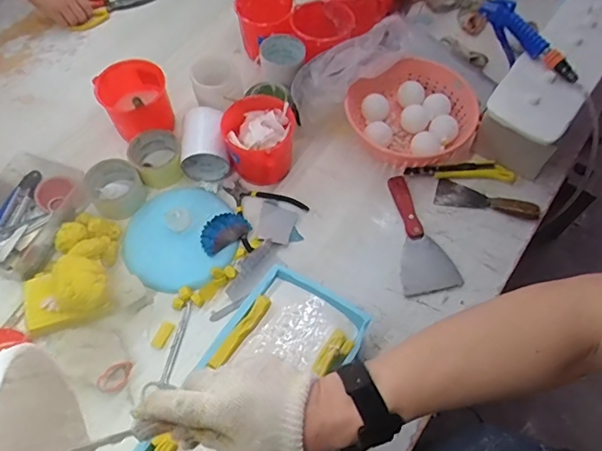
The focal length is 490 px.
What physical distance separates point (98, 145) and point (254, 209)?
1.082 feet

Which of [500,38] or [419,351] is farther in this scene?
[500,38]

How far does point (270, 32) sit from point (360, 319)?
595 millimetres

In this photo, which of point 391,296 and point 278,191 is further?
point 278,191

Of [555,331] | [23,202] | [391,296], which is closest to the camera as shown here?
[555,331]

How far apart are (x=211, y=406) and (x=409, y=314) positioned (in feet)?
1.451

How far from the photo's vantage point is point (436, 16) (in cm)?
109.1

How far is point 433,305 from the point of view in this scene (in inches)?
29.66

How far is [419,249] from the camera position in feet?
2.626

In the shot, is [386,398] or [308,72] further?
[308,72]

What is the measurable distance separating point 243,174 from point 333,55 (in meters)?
0.267

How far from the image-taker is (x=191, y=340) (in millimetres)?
736

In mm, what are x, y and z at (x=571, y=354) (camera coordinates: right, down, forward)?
(202, 96, 357)

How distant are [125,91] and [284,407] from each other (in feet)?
2.261

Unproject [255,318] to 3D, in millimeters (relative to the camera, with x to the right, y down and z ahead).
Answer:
(-59, 122, 643)

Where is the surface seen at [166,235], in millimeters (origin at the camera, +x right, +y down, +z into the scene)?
(-220, 17, 808)

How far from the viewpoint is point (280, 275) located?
69.2cm

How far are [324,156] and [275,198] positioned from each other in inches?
4.69

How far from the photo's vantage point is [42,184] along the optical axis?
850mm

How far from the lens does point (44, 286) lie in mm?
709

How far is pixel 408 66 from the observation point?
0.913m

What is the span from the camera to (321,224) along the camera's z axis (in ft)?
2.731

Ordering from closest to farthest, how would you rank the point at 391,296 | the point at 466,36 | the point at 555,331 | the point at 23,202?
the point at 555,331 → the point at 391,296 → the point at 23,202 → the point at 466,36
